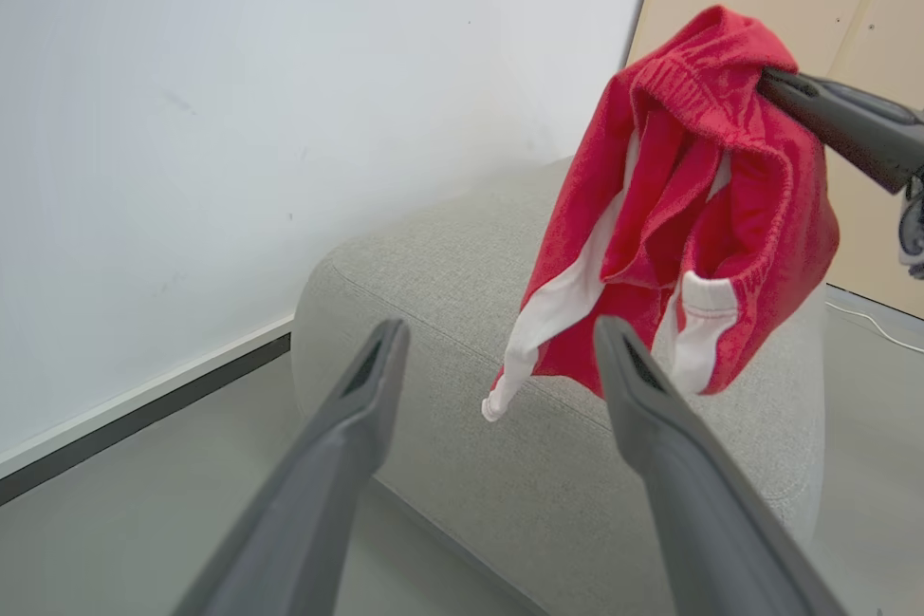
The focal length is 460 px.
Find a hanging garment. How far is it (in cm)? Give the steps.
Position in the image: (698, 199)
Opposite edges: (558, 196), (813, 290)
Size in pixels = √((813 - 558)² + (290 - 196)²) = 272 px
Physical size ≈ 12.6 cm
Distance = focal length · physical size / size in pixels = 460 · 12.6 / 272 = 21.3 cm
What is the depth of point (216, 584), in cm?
5.3
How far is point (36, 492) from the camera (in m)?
0.554
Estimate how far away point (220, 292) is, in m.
0.686
